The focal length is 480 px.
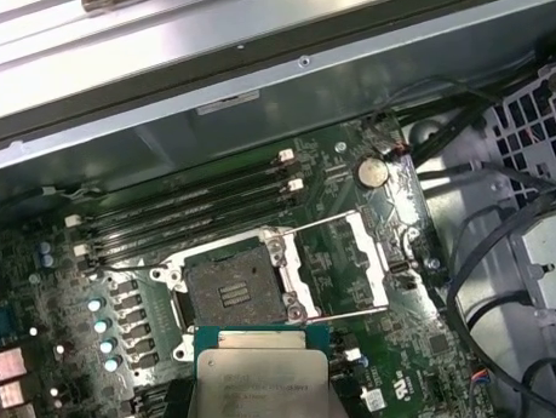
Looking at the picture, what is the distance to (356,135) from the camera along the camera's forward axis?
339mm

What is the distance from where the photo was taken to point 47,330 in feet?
1.02

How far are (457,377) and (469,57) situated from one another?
8.03 inches

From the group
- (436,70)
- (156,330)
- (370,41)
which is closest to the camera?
(370,41)

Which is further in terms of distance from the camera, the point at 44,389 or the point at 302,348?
the point at 44,389

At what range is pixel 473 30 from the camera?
20.3cm

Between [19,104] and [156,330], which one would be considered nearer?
[156,330]

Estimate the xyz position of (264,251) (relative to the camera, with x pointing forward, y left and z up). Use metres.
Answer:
(0.323, 0.009, -0.028)

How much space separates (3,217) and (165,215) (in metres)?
0.10

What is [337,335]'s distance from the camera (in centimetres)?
31.9

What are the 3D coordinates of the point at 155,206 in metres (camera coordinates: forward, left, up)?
(0.323, 0.084, 0.002)

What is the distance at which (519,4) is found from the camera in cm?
19.4

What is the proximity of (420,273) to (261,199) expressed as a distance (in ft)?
0.39

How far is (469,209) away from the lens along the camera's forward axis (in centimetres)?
35.4

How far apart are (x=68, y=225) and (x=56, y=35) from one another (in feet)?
0.51

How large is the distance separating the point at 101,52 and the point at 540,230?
0.31m

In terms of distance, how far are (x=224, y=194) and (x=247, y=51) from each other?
154mm

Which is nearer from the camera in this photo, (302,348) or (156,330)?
(302,348)

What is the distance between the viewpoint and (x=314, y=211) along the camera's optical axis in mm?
332

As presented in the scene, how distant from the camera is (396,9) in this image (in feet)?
0.62

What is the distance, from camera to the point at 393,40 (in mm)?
190

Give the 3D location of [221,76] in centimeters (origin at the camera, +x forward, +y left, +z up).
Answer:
(18.4, 2.2, 5.1)

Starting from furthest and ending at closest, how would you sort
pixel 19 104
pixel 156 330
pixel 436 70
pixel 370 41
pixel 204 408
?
pixel 19 104, pixel 156 330, pixel 436 70, pixel 370 41, pixel 204 408
